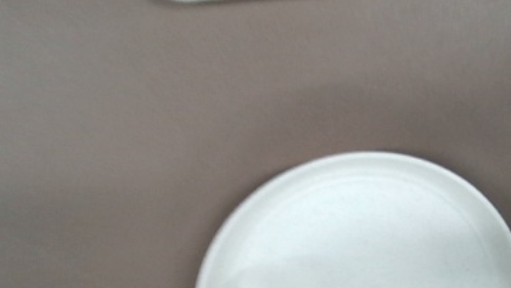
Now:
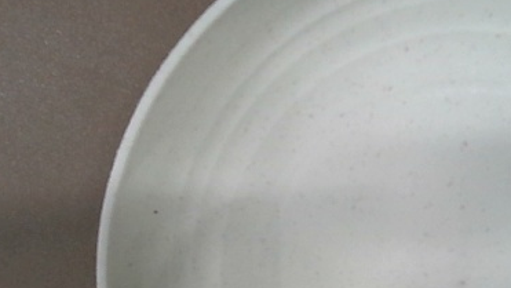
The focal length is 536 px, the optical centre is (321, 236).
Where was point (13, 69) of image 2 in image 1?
[130, 210]
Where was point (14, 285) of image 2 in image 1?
out of view
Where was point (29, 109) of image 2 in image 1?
[139, 229]
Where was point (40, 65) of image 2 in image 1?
[144, 208]
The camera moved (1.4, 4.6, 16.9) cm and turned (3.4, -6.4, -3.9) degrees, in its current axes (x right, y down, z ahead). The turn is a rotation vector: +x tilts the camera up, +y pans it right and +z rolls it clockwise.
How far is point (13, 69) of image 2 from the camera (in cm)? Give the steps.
Match in image 1: (130, 210)
Lens distortion: small
Corrected for the turn = (130, 210) rotated by (-3.4, 6.4, 3.9) degrees = (196, 232)
Parallax in x = 196 − 13 = 183 px
Pixels from centre = 196 − 321 = -125 px
Depth = (focal length × move right − pixels from centre × move ahead) / parallax = (536 × 1.4 − (-125) × 16.9) / 183 = (750.4 − (-2112.5)) / 183 = 2862.9 / 183 = 15.6 cm
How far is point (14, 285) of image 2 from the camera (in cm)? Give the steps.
Match in image 1: out of view, so can't triangulate
Depth by eye ≈ 16.7 cm
